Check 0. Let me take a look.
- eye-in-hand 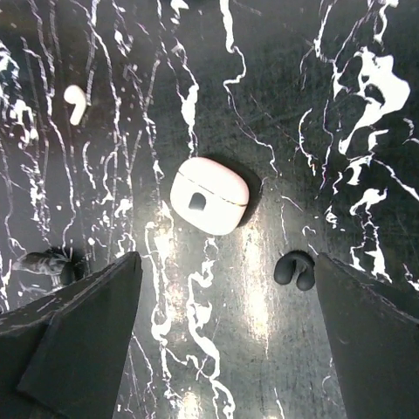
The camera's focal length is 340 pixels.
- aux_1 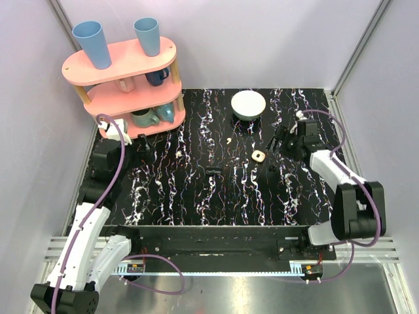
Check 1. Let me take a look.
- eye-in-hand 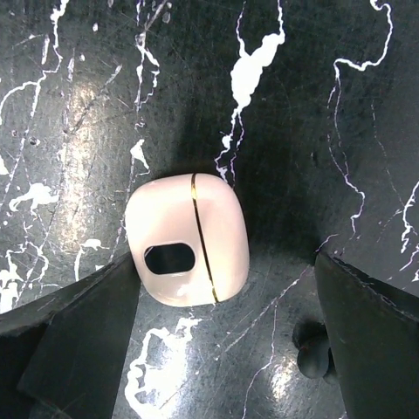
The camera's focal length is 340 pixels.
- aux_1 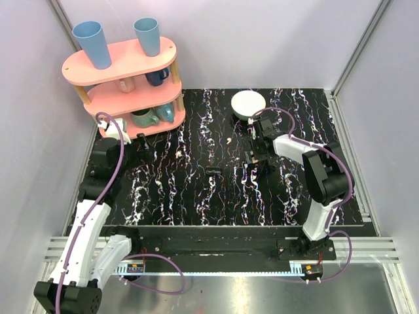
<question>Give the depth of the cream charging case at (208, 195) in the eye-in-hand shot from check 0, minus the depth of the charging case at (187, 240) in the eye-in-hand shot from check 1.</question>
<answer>3.9 inches</answer>
